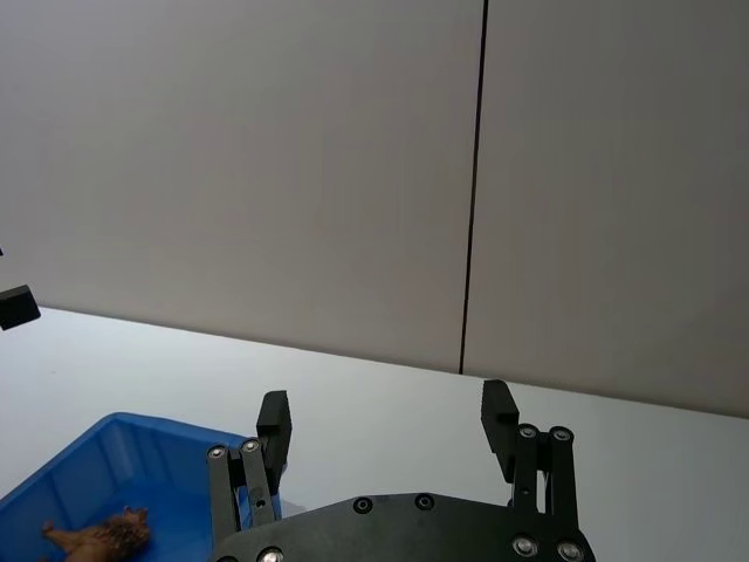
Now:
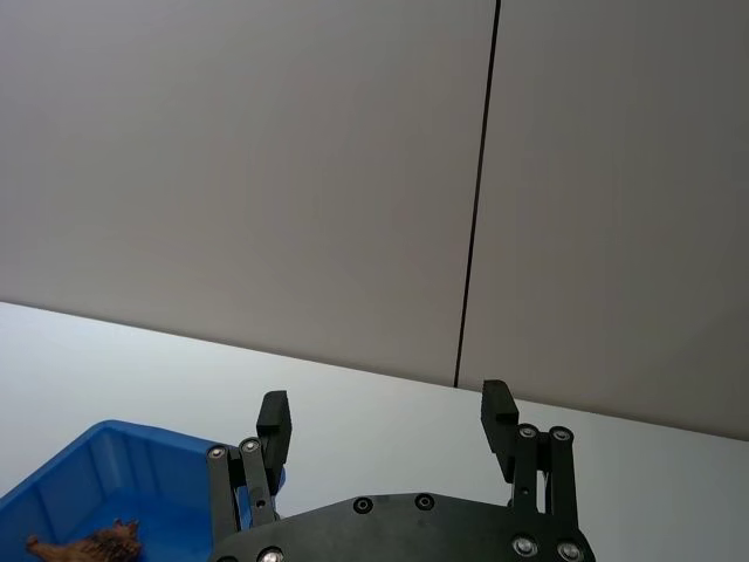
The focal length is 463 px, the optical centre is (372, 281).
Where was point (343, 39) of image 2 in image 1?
[336, 30]
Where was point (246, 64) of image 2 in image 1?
[241, 59]
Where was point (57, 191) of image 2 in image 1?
[61, 190]
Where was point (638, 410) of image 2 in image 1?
[638, 392]
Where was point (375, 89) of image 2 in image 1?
[368, 80]
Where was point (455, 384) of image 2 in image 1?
[460, 370]
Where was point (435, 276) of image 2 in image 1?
[434, 265]
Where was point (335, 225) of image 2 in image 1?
[333, 216]
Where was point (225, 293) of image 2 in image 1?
[228, 286]
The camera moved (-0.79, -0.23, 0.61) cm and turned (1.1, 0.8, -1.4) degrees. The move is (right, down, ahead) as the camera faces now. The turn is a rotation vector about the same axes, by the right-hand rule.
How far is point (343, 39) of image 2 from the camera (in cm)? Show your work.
In image 1: (336, 30)
Lens distortion: small
Corrected for the turn = (336, 30) rotated by (-1.1, -0.8, 1.4) degrees = (336, 40)
Disparity in x = 336 - 343 = -7 px, too small to triangulate
Depth by eye ≈ 47.3 cm
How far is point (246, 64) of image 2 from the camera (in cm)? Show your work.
In image 1: (241, 59)
Lens distortion: small
Corrected for the turn = (241, 59) rotated by (-1.1, -0.8, 1.4) degrees = (241, 66)
Disparity in x = 241 - 246 = -5 px, too small to triangulate
Depth by eye ≈ 51.4 cm
